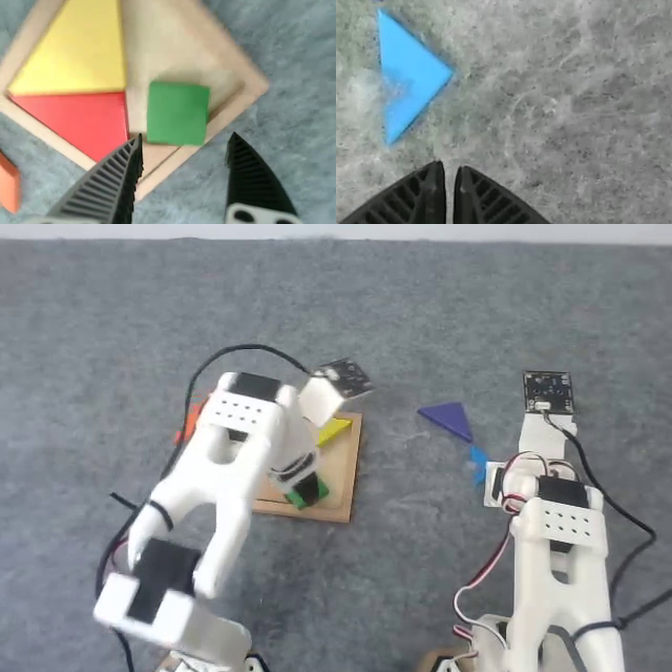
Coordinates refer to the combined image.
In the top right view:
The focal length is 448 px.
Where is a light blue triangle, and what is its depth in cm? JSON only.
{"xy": [407, 77], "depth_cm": 15.7}
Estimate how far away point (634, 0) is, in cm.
16.4
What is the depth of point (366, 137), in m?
0.162
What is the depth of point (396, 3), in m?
0.162
